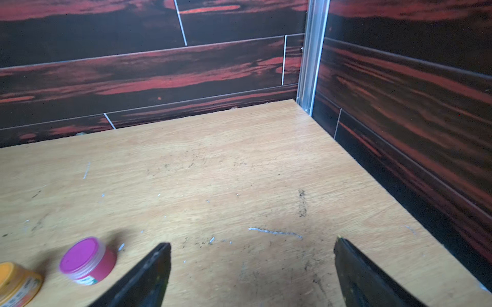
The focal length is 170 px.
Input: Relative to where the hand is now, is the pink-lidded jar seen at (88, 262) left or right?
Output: left
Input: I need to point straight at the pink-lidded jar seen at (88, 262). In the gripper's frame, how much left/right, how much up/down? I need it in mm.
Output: 158 to the left / 77 down
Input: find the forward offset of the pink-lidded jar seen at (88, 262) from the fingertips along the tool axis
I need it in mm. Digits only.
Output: 41
